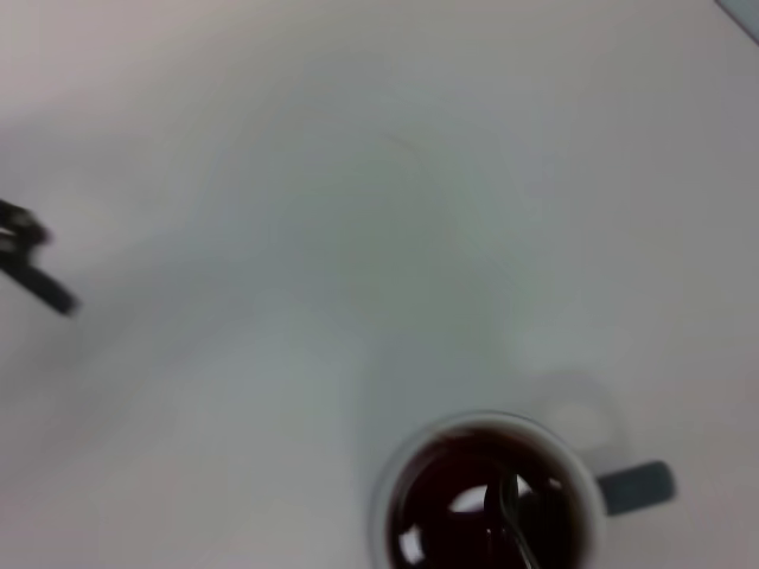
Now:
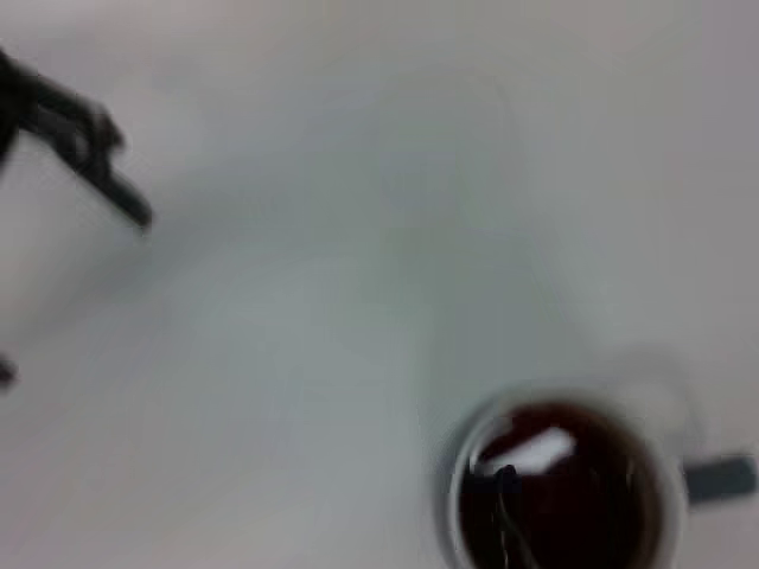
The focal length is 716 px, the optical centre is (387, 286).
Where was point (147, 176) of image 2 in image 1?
[76, 261]
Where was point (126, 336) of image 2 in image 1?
[63, 421]
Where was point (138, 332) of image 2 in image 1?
[75, 416]
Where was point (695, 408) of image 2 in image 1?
[620, 431]
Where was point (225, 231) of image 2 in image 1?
[157, 307]
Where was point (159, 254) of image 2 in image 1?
[92, 336]
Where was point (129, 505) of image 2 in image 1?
out of view
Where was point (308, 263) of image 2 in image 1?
[241, 330]
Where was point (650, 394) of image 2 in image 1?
[577, 422]
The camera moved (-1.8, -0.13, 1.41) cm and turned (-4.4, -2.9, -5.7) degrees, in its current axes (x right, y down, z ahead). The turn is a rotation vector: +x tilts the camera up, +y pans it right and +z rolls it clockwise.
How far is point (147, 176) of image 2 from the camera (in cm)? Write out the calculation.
Match in image 1: (76, 261)
Lens distortion: small
Without the rotation = (76, 261) rotated by (4.4, 2.9, 5.7) degrees = (123, 178)
Shift in x = 123 - 147 = -24 px
Pixels from centre = 123 - 387 = -264 px
Depth = (focal length · move right - pixels from centre · move ahead) / shift = (716 · (-1.8) - (-264) · 1.41) / (-24) = (-1288.8 - (-372.24)) / (-24) = -916.56 / (-24) = 38.2 cm
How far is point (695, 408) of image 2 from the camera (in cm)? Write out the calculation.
Match in image 1: (620, 431)
Lens distortion: small
Without the rotation = (620, 431) rotated by (4.4, 2.9, 5.7) degrees = (644, 401)
Shift in x = 644 - 695 = -51 px
Pixels from centre = 644 - 387 = 257 px
Depth = (focal length · move right - pixels from centre · move ahead) / shift = (716 · (-1.8) - 257 · 1.41) / (-51) = (-1288.8 - 362.37) / (-51) = -1651.17 / (-51) = 32.4 cm
